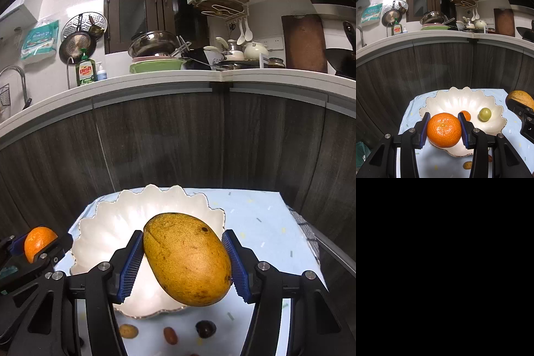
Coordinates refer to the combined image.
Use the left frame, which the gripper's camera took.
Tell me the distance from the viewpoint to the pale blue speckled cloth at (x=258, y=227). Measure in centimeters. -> Approximately 32.5 cm.
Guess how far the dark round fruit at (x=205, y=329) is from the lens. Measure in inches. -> Roughly 6.0 in.
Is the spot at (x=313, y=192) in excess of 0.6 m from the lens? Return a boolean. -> False
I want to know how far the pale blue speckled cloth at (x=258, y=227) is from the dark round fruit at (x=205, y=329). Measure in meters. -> I get 0.239 m.
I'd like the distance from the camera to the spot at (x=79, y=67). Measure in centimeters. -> 62.5 cm from the camera.
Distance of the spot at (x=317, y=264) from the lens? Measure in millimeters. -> It's 203 mm away.
